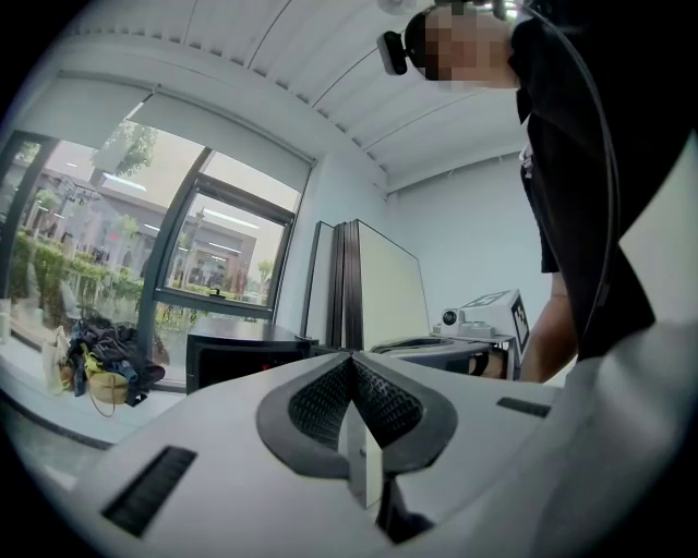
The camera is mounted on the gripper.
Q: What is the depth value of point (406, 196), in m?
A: ~1.891 metres.
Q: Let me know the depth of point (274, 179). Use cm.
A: ~123.0 centimetres.
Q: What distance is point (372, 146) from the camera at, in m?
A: ~1.554 metres.
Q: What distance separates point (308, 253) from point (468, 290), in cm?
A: ~133.1 centimetres.
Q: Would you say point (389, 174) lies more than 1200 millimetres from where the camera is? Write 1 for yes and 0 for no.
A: 1
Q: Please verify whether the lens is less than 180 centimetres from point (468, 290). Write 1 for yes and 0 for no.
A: 1
